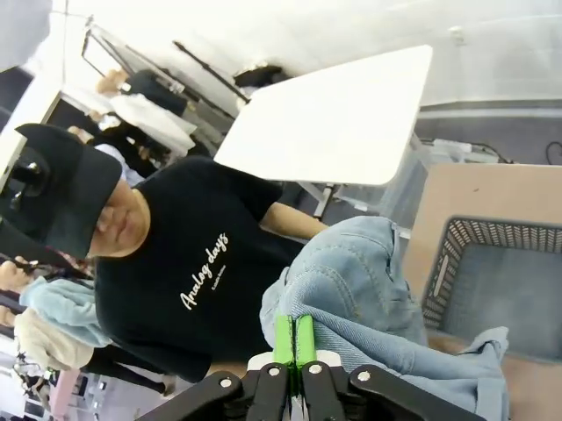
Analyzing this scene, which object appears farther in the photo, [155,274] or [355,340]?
[155,274]

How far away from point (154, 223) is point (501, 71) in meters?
1.280

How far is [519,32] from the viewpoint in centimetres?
71.7

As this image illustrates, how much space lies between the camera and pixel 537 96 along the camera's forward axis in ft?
2.980

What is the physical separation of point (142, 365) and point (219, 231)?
2.177 metres

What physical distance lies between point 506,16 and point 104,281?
4.281ft

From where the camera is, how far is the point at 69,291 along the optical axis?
1.563 metres

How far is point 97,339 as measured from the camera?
154.2 cm

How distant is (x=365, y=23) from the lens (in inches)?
41.97

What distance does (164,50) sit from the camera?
1870mm

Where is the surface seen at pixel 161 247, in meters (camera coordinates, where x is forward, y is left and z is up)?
(0.497, 0.192, -0.053)

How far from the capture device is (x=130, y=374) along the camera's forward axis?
200.4cm

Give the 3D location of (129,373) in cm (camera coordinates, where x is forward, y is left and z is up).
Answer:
(201.0, 111.9, -118.6)

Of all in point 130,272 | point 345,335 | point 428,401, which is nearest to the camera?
point 428,401

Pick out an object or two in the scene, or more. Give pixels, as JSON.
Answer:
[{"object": "denim", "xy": [369, 281]}]

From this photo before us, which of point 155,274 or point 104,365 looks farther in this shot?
point 104,365

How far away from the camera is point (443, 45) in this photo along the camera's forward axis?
3.187 feet

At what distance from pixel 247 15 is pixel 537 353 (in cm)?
164.5
